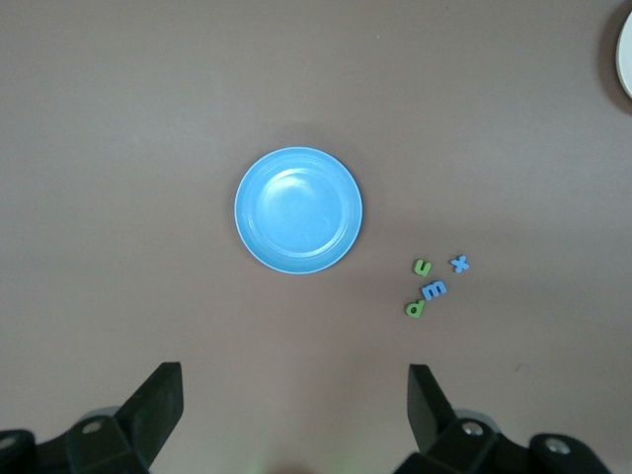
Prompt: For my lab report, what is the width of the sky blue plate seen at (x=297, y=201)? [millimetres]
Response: It measures about 199 mm.

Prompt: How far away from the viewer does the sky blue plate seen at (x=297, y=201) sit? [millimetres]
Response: It's about 616 mm away.

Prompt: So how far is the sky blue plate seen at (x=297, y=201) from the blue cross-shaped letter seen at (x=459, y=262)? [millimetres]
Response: About 285 mm.

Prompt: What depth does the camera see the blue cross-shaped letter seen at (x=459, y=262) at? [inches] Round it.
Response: Roughly 25 in from the viewpoint.

